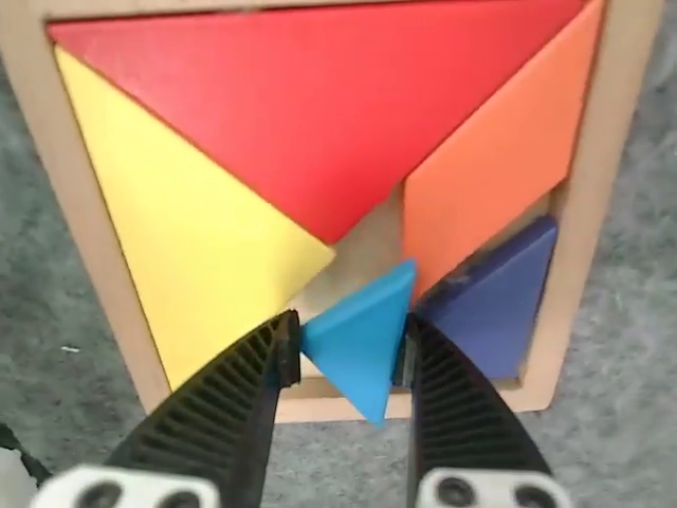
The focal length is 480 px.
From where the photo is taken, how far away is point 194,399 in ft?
0.30

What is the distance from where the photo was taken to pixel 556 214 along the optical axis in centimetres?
12.0

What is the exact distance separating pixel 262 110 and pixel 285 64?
0.036ft

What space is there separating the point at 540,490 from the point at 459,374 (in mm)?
30

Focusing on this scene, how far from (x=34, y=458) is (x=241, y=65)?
0.17 meters

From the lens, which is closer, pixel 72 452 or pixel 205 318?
pixel 205 318

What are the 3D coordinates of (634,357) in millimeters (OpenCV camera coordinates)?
(94, 34, 150)

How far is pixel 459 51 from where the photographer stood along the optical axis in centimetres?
9.7

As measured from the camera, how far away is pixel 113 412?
0.17 m

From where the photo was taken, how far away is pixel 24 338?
149 millimetres

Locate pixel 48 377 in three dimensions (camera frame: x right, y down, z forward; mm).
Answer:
(-94, 42, 158)

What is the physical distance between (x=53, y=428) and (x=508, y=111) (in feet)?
0.59

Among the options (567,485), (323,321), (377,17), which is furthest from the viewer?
(567,485)

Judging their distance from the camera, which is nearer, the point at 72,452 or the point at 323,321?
the point at 323,321

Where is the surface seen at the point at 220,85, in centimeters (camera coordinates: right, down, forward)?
(-2.4, -3.5, 10.2)

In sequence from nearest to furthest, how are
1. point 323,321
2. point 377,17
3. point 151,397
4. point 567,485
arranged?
point 377,17
point 323,321
point 151,397
point 567,485

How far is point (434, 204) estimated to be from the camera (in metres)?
0.12

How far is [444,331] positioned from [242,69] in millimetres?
89

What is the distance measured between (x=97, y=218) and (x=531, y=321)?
119 millimetres

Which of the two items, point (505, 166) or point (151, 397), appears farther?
point (151, 397)

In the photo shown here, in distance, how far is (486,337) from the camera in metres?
0.14

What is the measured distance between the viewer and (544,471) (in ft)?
0.26

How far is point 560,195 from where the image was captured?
11.8cm
